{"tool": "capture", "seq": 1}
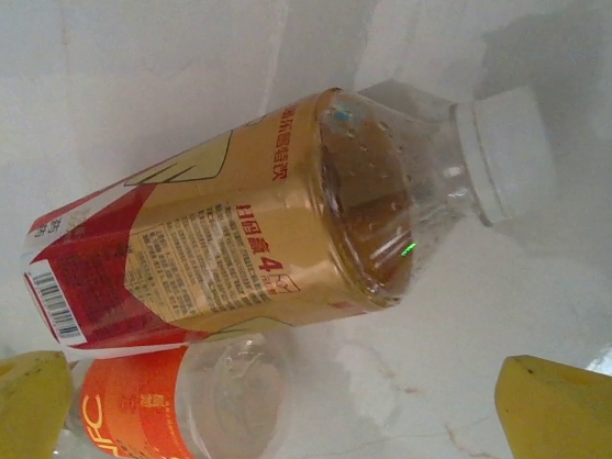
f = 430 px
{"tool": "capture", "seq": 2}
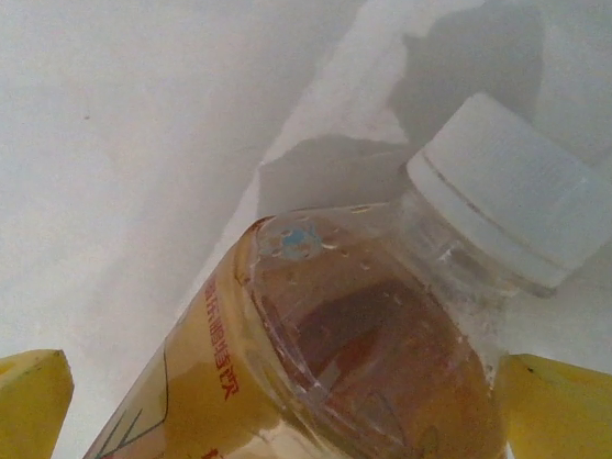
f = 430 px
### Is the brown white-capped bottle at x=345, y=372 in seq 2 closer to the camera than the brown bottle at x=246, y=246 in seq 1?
yep

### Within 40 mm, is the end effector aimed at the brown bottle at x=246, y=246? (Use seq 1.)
yep

